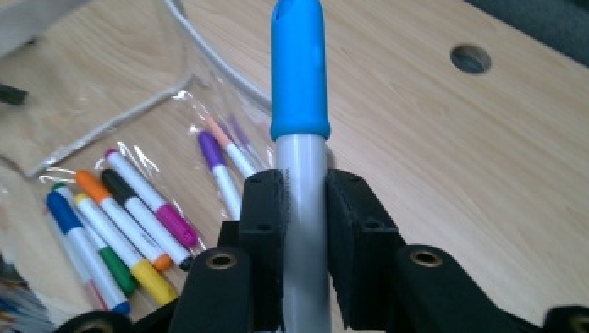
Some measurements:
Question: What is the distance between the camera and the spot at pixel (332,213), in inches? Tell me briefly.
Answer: The spot at pixel (332,213) sits 3.9 inches from the camera.

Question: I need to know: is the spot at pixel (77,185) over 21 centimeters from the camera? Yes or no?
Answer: Yes

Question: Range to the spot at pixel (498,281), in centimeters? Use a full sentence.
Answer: Measured from the camera, the spot at pixel (498,281) is 33.9 centimeters away.

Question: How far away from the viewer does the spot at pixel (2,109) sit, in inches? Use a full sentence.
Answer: The spot at pixel (2,109) lies at roughly 15.3 inches from the camera.

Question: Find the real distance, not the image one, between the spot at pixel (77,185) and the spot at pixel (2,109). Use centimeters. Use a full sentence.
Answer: The segment joining the spot at pixel (77,185) and the spot at pixel (2,109) has a length of 14.2 centimeters.

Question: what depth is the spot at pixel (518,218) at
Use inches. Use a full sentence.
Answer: From the viewpoint of this photo, the spot at pixel (518,218) is 14.5 inches away.

